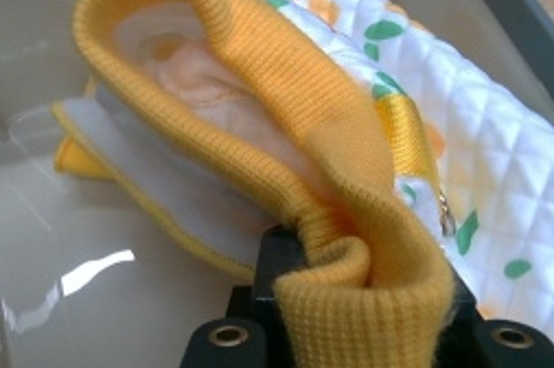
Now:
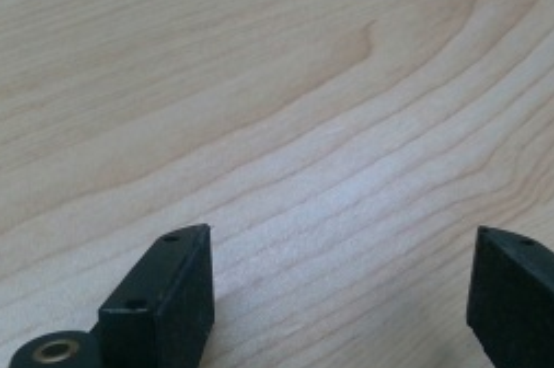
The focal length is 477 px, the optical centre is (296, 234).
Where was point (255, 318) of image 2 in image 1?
out of view
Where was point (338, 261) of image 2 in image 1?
out of view
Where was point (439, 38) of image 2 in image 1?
out of view
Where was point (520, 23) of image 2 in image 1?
out of view
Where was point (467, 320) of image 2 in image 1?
out of view
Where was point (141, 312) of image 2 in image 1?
on the gripper
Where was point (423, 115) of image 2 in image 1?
out of view
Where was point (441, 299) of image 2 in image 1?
out of view
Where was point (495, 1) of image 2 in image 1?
out of view
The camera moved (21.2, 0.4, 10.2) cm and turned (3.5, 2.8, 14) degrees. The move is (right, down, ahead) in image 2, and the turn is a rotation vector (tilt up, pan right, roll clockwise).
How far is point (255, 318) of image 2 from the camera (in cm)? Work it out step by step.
Same point in image 1: out of view, so can't triangulate
Estimated depth ≈ 11.0 cm
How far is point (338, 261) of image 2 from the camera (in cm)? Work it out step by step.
Same point in image 1: out of view, so can't triangulate
Estimated depth ≈ 11.9 cm
